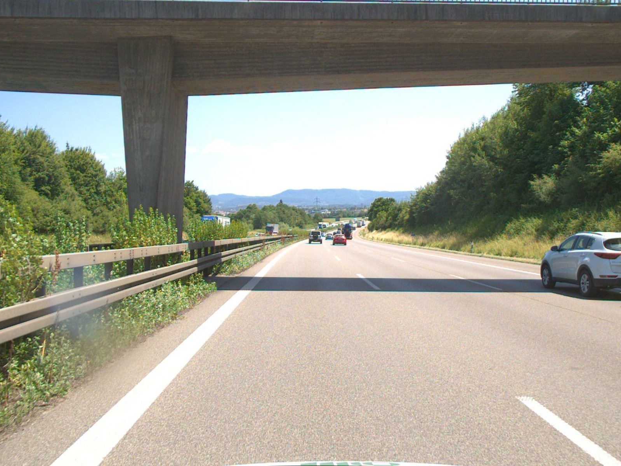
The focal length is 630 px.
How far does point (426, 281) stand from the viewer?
2069 cm

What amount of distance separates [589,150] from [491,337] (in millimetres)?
41923

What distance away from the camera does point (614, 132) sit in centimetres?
4336

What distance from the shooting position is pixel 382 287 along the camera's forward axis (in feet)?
59.2

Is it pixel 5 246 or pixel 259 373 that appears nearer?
pixel 5 246

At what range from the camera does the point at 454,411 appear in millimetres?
5536

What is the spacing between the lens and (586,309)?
13343 mm

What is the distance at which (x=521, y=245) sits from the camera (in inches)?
1796

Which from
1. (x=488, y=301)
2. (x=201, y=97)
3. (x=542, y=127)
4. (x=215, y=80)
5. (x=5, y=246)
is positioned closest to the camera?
(x=5, y=246)

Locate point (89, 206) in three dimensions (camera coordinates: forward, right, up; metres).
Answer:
(78.20, -27.43, 3.08)

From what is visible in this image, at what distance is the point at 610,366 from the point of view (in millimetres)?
7447

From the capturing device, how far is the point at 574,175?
4752 centimetres

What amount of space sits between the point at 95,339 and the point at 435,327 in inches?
213

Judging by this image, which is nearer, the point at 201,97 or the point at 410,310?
the point at 410,310

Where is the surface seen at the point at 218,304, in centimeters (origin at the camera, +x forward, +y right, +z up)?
(1343, -197, -146)

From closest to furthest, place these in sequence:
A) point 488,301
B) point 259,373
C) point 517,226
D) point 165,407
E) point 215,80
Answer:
point 165,407 → point 259,373 → point 488,301 → point 215,80 → point 517,226

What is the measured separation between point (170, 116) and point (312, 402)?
44.0 ft

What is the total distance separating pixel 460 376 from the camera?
6.82 metres

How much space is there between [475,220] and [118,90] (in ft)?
199

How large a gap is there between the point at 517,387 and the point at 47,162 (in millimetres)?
68109

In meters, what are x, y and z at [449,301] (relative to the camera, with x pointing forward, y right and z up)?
(14.71, 3.28, -1.53)

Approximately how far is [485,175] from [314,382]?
66866 mm

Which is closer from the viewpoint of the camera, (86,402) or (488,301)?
(86,402)
